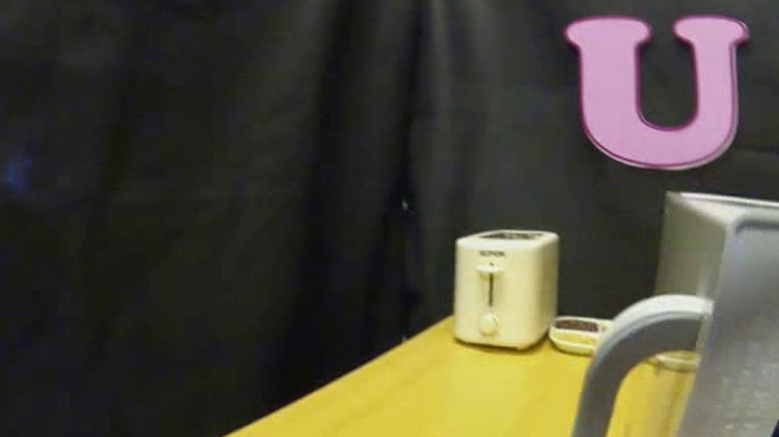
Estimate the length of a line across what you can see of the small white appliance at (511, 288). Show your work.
Actual size ≈ 14.8 cm
Opposite edges: (455, 288), (556, 288)
Size in pixels = 556 − 455 = 101 px
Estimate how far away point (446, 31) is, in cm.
91.3
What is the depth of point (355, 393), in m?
0.53
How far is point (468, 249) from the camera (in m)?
0.70
